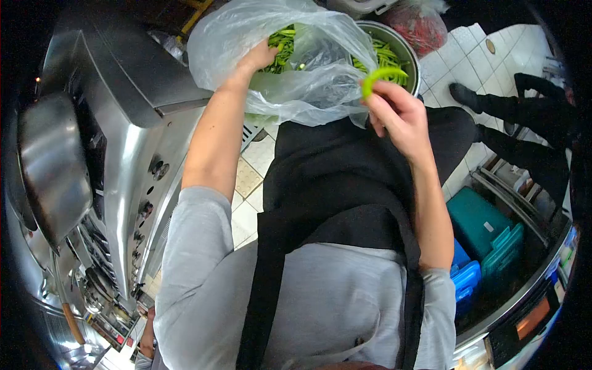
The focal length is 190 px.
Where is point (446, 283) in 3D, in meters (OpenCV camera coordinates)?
(0.249, 0.167, 0.210)

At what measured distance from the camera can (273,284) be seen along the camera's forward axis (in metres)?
0.149

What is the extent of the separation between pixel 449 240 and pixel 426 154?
165mm

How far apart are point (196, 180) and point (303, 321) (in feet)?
0.701

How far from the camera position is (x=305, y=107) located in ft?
0.990

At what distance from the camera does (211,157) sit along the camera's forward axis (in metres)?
0.240

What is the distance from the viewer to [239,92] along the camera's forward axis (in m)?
0.292

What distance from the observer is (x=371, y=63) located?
10.79 inches

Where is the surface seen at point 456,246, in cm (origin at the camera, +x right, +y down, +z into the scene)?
(78.4, 30.8, 65.0)

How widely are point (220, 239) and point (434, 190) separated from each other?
1.036 ft

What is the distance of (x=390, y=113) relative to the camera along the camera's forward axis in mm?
214

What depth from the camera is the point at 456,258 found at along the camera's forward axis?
595 mm

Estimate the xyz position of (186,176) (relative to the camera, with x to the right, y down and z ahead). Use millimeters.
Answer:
(-154, -10, 232)

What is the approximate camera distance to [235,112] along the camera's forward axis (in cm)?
28.1

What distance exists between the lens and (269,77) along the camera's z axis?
0.382m
